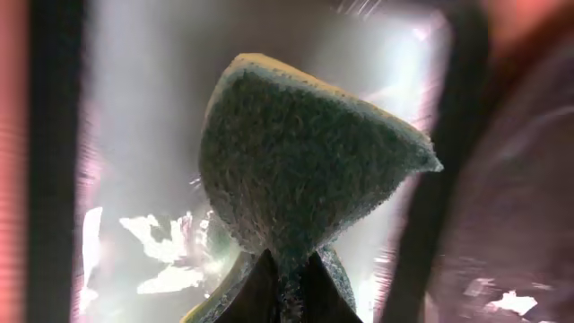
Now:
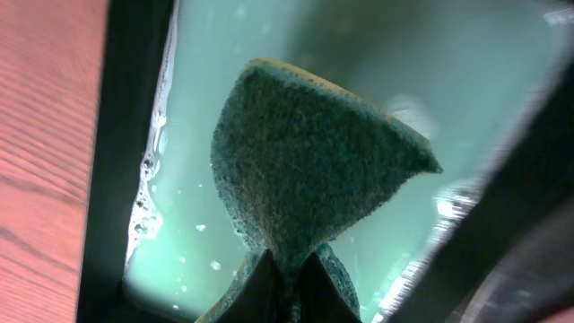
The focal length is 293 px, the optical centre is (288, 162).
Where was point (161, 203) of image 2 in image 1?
[113, 277]
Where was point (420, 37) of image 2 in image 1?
[328, 56]
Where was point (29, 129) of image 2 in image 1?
out of view
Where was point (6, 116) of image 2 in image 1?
out of view
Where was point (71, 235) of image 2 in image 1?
out of view
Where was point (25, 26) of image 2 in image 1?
out of view
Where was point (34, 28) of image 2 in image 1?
out of view
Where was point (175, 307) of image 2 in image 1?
out of view
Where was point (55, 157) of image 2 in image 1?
out of view
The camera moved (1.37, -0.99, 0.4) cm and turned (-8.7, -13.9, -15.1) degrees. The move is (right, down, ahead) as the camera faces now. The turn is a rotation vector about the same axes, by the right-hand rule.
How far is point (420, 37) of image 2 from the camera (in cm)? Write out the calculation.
Match in image 1: (328, 56)
Lens distortion: small
With the camera's turn undone = (328, 56) rotated by (8.7, 13.9, 15.1) degrees = (447, 18)
Parallax in x = 447 - 420 = 27 px
Pixels from centre = 447 - 288 = 159 px
Depth = (focal length · move right - pixels from centre · move ahead) / parallax = (293 · 1.37 - 159 · 0.4) / 27 = (401.41 - 63.6) / 27 = 337.81 / 27 = 12.5 cm
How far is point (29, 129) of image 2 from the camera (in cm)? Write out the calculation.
Match in image 1: out of view, so can't triangulate
Depth ≈ 17.5 cm
